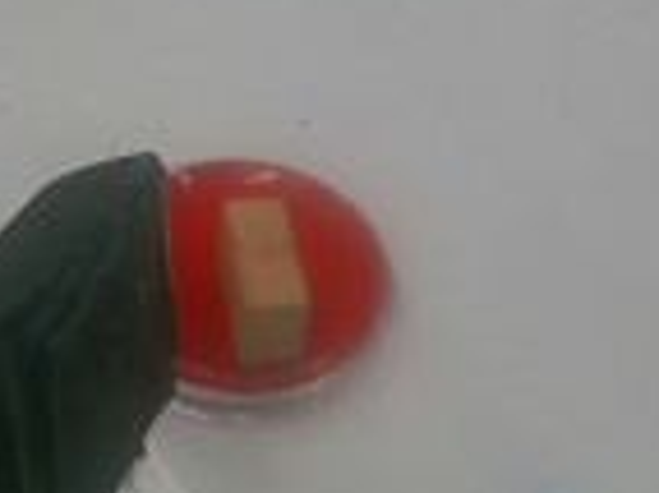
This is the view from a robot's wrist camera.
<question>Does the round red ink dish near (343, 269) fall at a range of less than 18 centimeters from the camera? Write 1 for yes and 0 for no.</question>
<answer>0</answer>
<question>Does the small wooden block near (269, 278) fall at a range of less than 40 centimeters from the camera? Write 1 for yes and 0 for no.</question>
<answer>1</answer>
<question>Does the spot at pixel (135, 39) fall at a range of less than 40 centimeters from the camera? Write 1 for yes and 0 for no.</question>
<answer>1</answer>
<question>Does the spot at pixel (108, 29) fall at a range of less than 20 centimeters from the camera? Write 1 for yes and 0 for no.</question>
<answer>0</answer>
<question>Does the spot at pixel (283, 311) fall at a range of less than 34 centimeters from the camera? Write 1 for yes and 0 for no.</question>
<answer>1</answer>
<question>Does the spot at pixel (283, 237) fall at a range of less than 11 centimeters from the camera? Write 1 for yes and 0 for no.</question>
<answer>0</answer>
